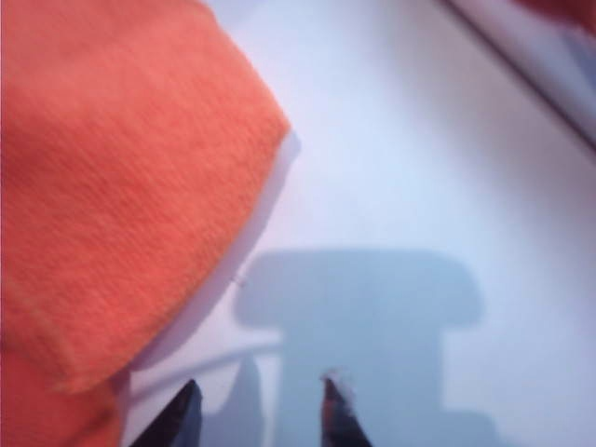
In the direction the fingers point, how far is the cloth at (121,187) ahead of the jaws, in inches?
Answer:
1.5 in
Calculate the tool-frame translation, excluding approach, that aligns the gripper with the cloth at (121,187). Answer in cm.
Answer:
left by 4.0 cm, up by 3.1 cm
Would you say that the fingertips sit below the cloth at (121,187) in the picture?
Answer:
yes
